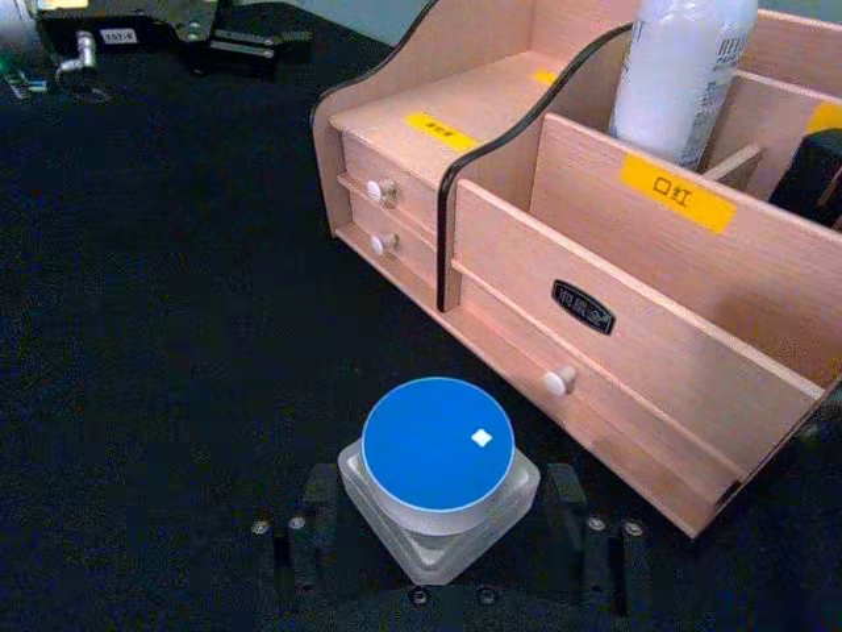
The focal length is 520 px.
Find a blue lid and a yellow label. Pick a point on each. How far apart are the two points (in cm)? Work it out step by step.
Blue lid: pixel (437, 437), depth ≈ 18.3 cm
Yellow label: pixel (682, 196), depth ≈ 21.3 cm
Difference across the image ≈ 13.8 cm
Depth difference = 21.3 - 18.3 = 3.0 cm
Straight-line distance = √(difference across the image² + depth difference²) = √(13.8² + 3.0²) = 14.1 cm
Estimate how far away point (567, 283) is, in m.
0.209
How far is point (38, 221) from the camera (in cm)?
37.1
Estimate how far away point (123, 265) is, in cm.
33.7
